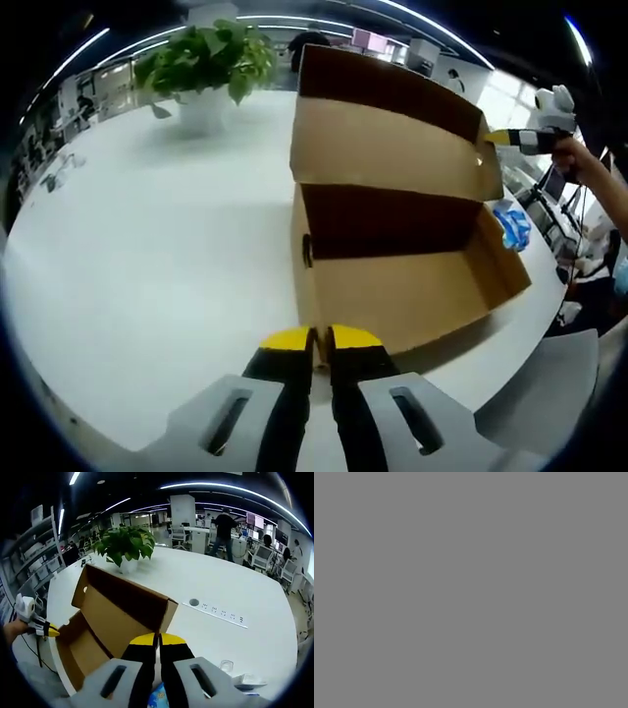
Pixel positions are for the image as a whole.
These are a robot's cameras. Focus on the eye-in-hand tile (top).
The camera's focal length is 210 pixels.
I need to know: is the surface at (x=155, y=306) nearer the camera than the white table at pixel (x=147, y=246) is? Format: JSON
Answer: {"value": true}
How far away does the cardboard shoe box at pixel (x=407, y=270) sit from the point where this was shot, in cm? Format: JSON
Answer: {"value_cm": 23.3}
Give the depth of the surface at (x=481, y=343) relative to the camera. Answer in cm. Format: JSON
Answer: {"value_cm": 19.4}
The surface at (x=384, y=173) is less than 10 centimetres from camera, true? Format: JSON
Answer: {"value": false}
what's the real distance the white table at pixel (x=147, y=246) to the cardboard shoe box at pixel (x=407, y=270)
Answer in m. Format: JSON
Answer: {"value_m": 0.338}
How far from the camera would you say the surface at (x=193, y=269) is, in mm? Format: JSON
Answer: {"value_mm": 202}
